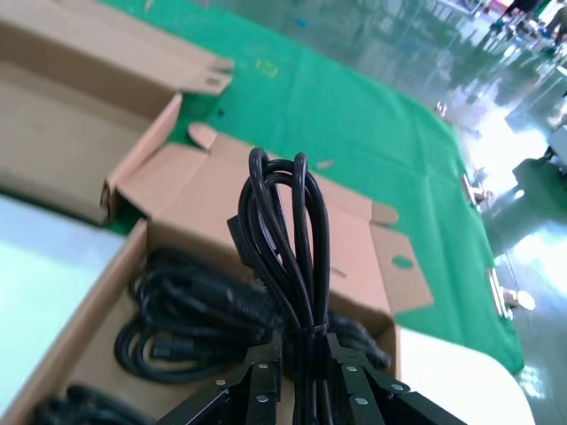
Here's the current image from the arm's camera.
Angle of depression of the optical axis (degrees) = 43 deg
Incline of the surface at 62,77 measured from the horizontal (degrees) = 82 deg
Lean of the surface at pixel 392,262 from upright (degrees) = 70 deg
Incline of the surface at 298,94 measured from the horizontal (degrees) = 3 deg
